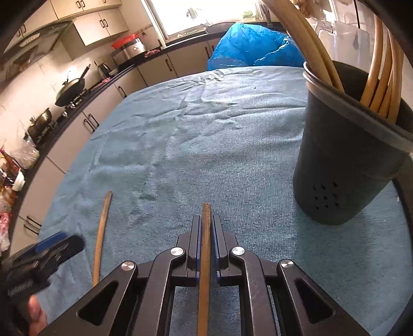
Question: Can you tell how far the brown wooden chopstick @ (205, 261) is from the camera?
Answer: 10 cm

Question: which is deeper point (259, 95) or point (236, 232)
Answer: point (259, 95)

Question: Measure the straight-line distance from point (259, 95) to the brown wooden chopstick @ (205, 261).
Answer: 25 cm

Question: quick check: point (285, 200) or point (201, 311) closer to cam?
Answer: point (201, 311)

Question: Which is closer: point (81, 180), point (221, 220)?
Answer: point (221, 220)

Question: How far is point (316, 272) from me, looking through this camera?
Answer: 8 cm

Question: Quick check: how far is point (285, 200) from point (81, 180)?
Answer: 33 cm

